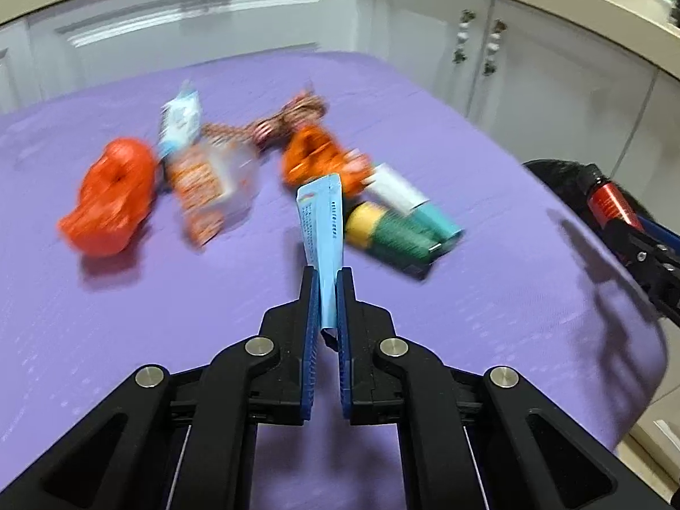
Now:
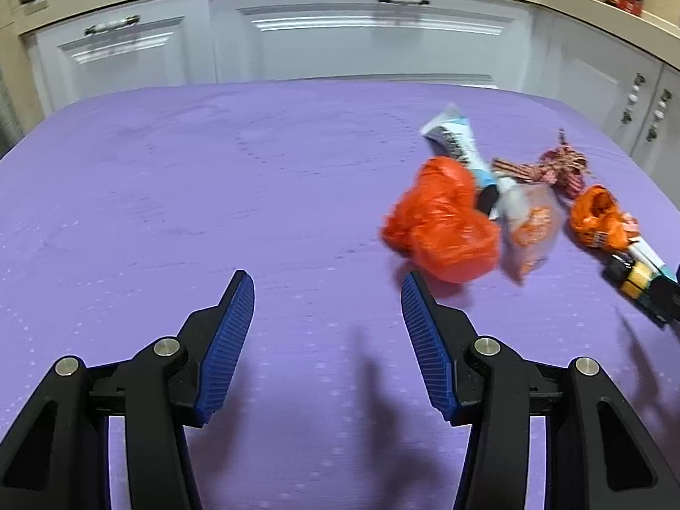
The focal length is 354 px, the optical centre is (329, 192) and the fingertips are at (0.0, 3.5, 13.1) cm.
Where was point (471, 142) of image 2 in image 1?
[190, 114]
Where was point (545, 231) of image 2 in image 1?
[210, 190]
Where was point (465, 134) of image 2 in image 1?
[188, 107]
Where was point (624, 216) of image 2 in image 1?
[347, 156]
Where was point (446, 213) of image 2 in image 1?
[94, 190]
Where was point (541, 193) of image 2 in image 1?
[209, 149]
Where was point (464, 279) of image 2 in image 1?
[105, 252]
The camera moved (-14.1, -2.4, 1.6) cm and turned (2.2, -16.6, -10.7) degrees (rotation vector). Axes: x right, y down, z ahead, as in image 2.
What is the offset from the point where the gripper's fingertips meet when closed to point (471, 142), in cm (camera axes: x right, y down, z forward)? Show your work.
Same point in image 1: (190, 114)
Lens distortion: too large to triangulate
Depth ≈ 28.8 cm
Right of the camera ≈ 12.3 cm
Down from the camera ≈ -4.3 cm
Offset = (right, down, depth) - fingertips = (12.3, -4.3, 28.8) - (0.0, 3.5, 13.1) = (12.3, -7.8, 15.7) cm
If I closed now, would that point be between the fingertips? no
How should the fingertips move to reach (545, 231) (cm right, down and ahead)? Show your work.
Same point in image 1: (210, 190)
Lens distortion: too large to triangulate
Depth ≈ 18.7 cm
Right of the camera ≈ 13.2 cm
Down from the camera ≈ 2.4 cm
Offset = (right, down, depth) - fingertips = (13.2, 2.4, 18.7) - (0.0, 3.5, 13.1) = (13.2, -1.1, 5.6) cm
If I closed now, would that point be between the fingertips? no
